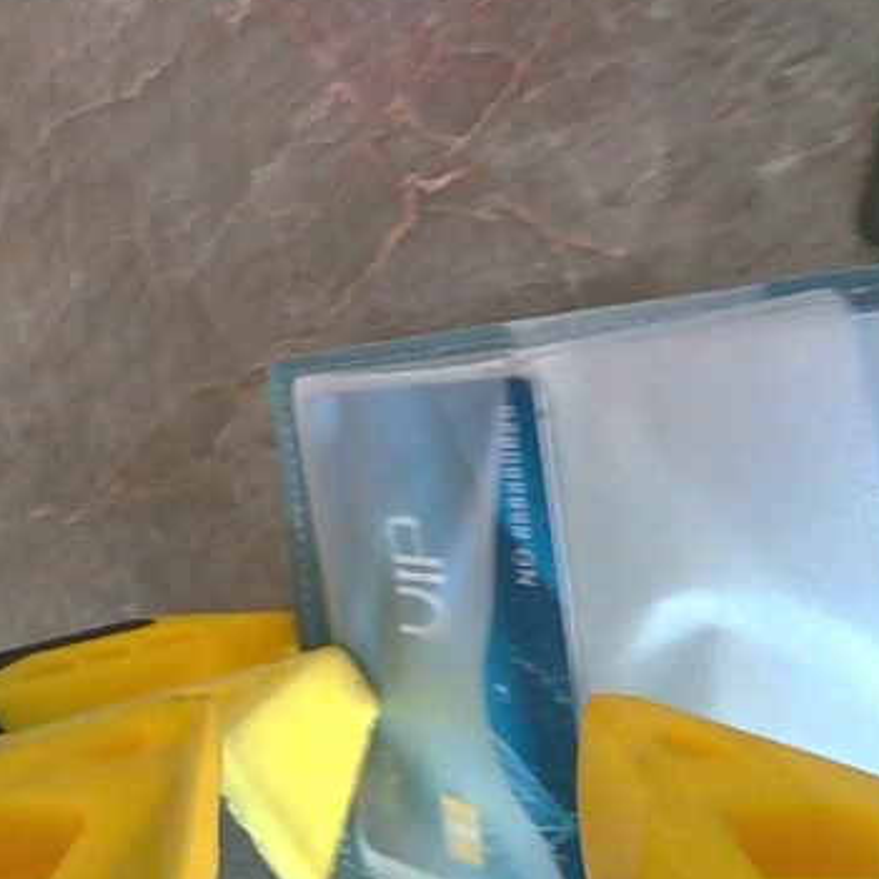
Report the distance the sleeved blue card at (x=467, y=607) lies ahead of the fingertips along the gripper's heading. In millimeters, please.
About 55 mm.
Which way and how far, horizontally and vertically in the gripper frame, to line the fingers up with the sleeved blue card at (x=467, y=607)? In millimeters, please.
10 mm right; 28 mm down.
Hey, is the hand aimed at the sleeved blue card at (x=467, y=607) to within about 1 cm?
No.
